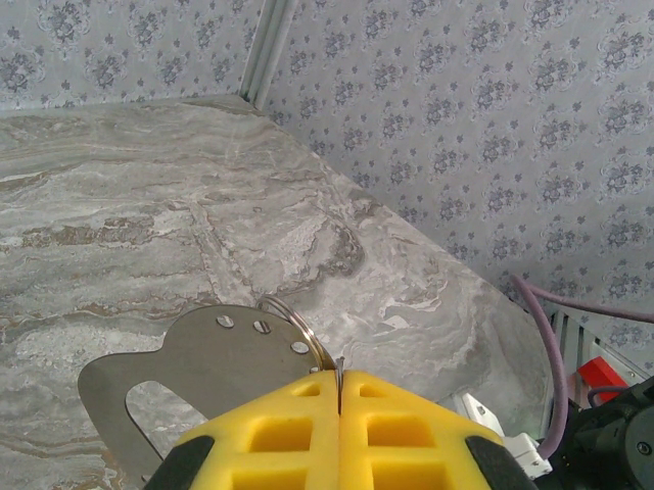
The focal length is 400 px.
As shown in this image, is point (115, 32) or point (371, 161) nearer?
point (115, 32)

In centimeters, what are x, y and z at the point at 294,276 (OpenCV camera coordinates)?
(-4.4, 3.6, 47.7)

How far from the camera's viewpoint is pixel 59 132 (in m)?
0.492

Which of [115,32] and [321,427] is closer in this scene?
[321,427]

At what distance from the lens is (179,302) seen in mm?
384

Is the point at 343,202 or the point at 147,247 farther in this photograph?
the point at 343,202

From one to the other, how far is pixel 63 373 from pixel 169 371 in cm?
23.3

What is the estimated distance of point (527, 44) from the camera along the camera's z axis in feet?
1.928

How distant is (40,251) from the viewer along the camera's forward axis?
0.361 metres

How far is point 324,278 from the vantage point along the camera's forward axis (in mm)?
495

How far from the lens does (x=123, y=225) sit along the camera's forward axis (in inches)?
16.75

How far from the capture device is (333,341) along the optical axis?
1.407 feet

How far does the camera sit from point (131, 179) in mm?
483

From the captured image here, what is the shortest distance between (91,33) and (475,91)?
0.568 metres

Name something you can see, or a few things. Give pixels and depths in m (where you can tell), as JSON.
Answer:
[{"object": "thin wire keyring", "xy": [309, 334]}, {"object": "grey metal plate", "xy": [195, 368], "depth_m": 0.122}]

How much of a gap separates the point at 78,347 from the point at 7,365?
44 millimetres

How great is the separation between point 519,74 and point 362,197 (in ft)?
1.006

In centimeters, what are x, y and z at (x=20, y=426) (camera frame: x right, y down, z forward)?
(-20.6, 12.0, 26.3)
